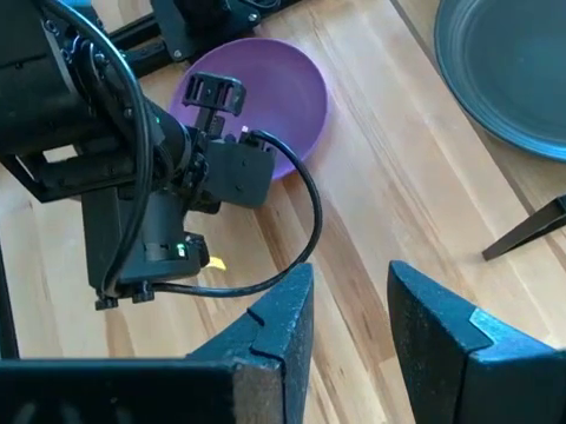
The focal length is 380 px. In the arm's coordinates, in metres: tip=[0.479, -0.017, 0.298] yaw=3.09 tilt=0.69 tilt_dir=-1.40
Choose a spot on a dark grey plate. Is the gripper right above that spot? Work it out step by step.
Dark grey plate: at (563, 68)
Where the gripper would land: (378, 318)
Gap right in the picture ≈ 0.174 m
Gap up in the picture ≈ 0.210 m
Picture right, in the arm's axes = (cos(yaw), sin(yaw)) = (cos(3.09), sin(3.09)) = (-0.999, 0.052)
Picture up, in the arm's axes = (-sin(yaw), cos(yaw)) = (-0.052, -0.999)
Move = gap right × picture right + gap up × picture up = 0.174 × (-0.999, 0.052) + 0.210 × (-0.052, -0.999) = (-0.185, -0.201) m
Goal = tip + move = (0.479, -0.017) + (-0.185, -0.201) = (0.294, -0.218) m
Distance to move = √((-0.185)² + (-0.201)²) = 0.273 m
Lined up (within 0.02 m)? 0.273 ≥ 0.02, so no
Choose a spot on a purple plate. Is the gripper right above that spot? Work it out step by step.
Purple plate: at (277, 72)
Where the gripper would land: (378, 318)
Gap right in the picture ≈ -0.110 m
Gap up in the picture ≈ 0.296 m
Picture right, in the arm's axes = (cos(yaw), sin(yaw)) = (cos(3.09), sin(3.09)) = (-0.999, 0.052)
Picture up, in the arm's axes = (-sin(yaw), cos(yaw)) = (-0.052, -0.999)
Move = gap right × picture right + gap up × picture up = -0.110 × (-0.999, 0.052) + 0.296 × (-0.052, -0.999) = (0.094, -0.301) m
Goal = tip + move = (0.479, -0.017) + (0.094, -0.301) = (0.573, -0.318) m
Distance to move = √(0.094² + (-0.301)²) = 0.315 m
Lined up (within 0.02 m)? 0.315 ≥ 0.02, so no
